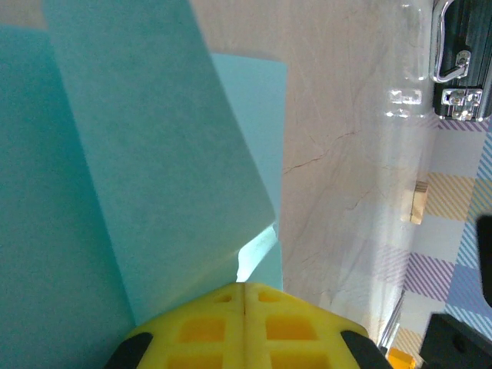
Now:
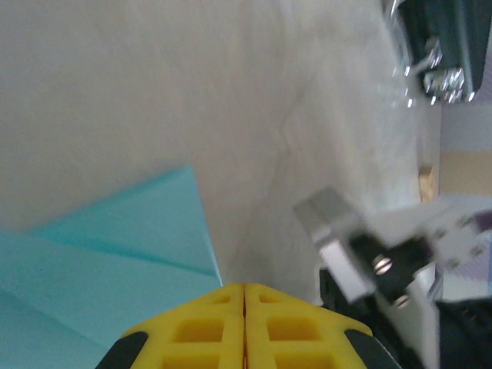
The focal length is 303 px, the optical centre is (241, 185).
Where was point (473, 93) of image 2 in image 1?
[482, 118]
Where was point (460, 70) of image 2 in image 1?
[480, 92]
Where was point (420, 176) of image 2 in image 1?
[415, 192]
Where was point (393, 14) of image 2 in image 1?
[442, 16]
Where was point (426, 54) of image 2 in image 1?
[455, 68]
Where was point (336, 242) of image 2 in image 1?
moved
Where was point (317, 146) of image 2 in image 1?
[371, 135]
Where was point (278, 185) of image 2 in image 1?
[340, 171]
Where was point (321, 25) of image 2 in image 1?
out of view
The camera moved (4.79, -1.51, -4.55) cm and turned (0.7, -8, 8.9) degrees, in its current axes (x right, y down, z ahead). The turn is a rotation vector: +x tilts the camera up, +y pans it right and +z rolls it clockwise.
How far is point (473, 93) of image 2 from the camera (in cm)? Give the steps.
Same point in image 1: (482, 118)
Lens distortion: small
With the camera's turn undone = (482, 118) rotated by (-0.7, 8, -8.9) degrees = (543, 69)
Parallax in x = 543 - 473 = 70 px
Pixels from centre = 543 - 241 = 302 px
Depth = (focal length × move right - pixels from centre × move ahead) / parallax = (303 × 4.79 - 302 × (-4.55)) / 70 = (1451.37 - (-1374.1)) / 70 = 2825.47 / 70 = 40.4 cm
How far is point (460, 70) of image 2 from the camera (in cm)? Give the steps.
Same point in image 1: (480, 92)
Lens distortion: small
With the camera's turn undone = (480, 92) rotated by (-0.7, 8, -8.9) degrees = (536, 40)
Parallax in x = 536 - 460 = 76 px
Pixels from centre = 536 - 241 = 295 px
Depth = (focal length × move right - pixels from centre × move ahead) / parallax = (303 × 4.79 - 295 × (-4.55)) / 76 = (1451.37 - (-1342.25)) / 76 = 2793.62 / 76 = 36.8 cm
